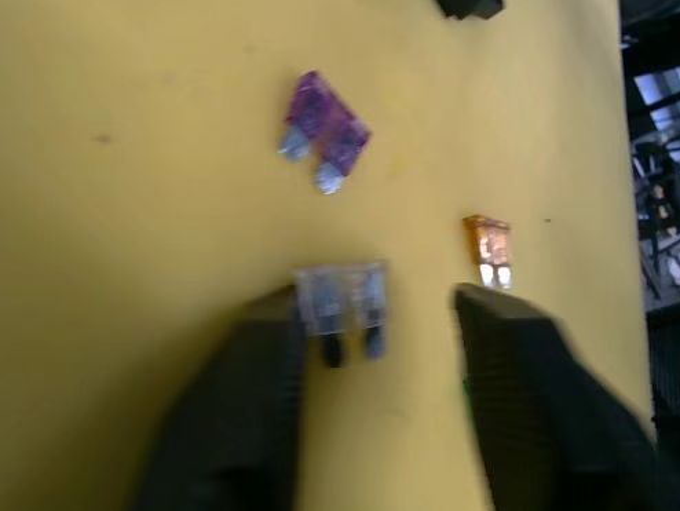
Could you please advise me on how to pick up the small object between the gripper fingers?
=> Grip it gently by the sides of its plastic body and avoid bending its metal prongs.
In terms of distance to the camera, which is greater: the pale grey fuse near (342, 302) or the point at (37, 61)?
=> pale grey fuse near (342, 302)
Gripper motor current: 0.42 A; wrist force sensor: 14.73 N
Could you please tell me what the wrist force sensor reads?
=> 14.73 N
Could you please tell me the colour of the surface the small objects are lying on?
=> Yellowish tan
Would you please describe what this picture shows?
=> A blurry close-up shows dark gripper fingers on either side of a small clear or grey blade fuse, with a purple one, an orange one and a partly visible black object nearby on a plain surface.
